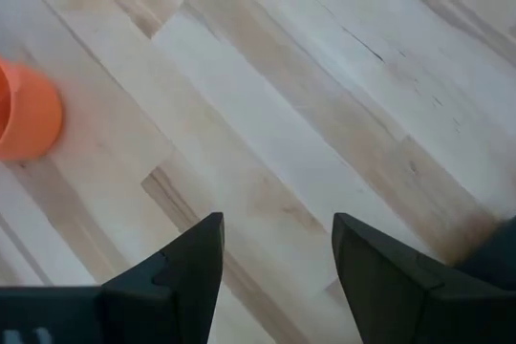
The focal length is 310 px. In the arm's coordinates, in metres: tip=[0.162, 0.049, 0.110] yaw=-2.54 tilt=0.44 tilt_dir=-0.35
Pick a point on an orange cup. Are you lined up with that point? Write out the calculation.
Orange cup: at (1, 105)
Where the gripper would land: (309, 199)
Offset right in the image ~ -0.269 m
Offset up in the image ~ 0.079 m
Image right, in the arm's axes = (cos(yaw), sin(yaw)) = (cos(-2.54), sin(-2.54)) = (-0.824, -0.566)
Image up, in the arm's axes = (-sin(yaw), cos(yaw)) = (0.566, -0.824)
Move = offset right * image right + offset up * image up = -0.269 * (-0.824, -0.566) + 0.079 * (0.566, -0.824) = (0.266, 0.087) m
New position = tip + move = (0.162, 0.049) + (0.266, 0.087) = (0.428, 0.136) m
Distance to move = sqrt(0.266**2 + 0.087**2) = 0.280 m
Lined up (within 0.02 m)? 0.280 >= 0.02, so no
